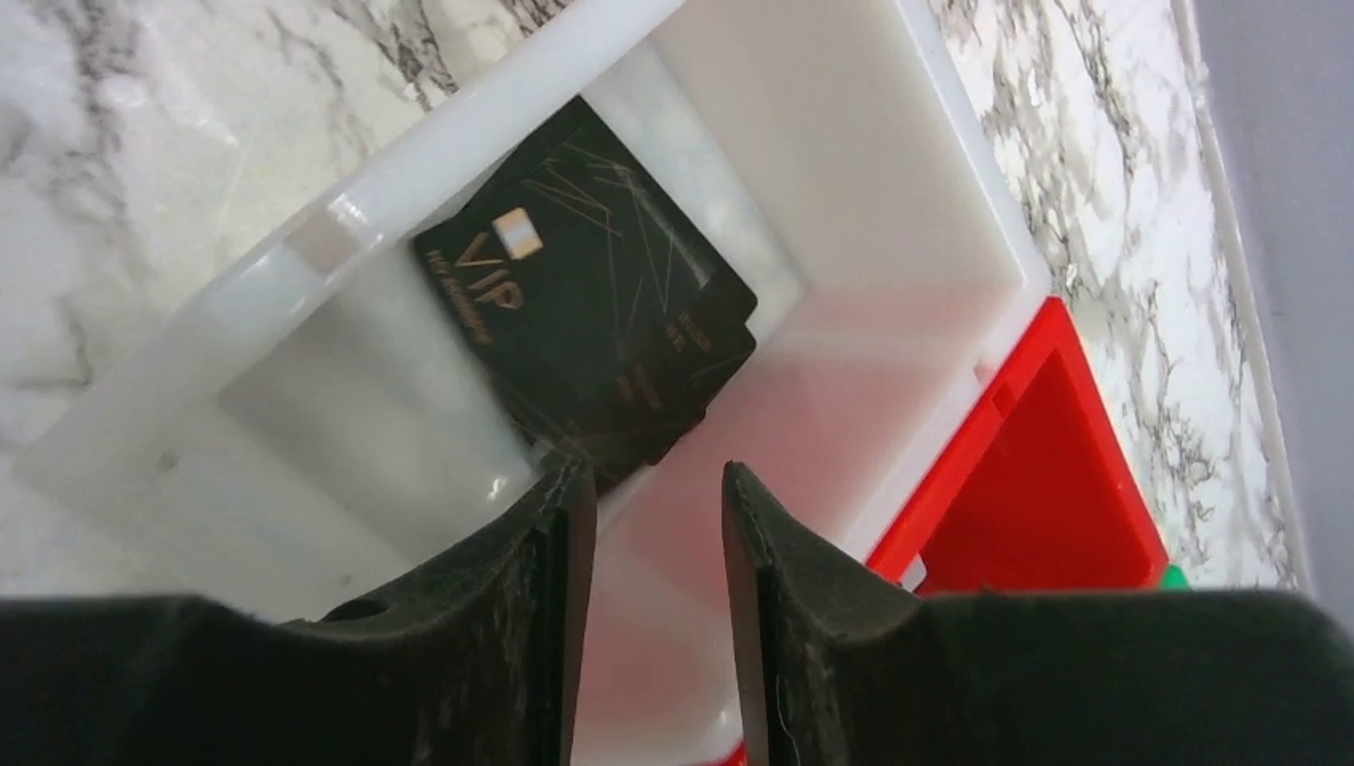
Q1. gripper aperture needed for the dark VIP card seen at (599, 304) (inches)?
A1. around 3.5 in

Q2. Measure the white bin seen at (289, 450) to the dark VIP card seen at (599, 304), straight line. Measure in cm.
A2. around 8.4 cm

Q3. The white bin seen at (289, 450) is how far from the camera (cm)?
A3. around 15.8 cm

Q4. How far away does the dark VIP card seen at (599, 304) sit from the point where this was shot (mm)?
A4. around 191 mm

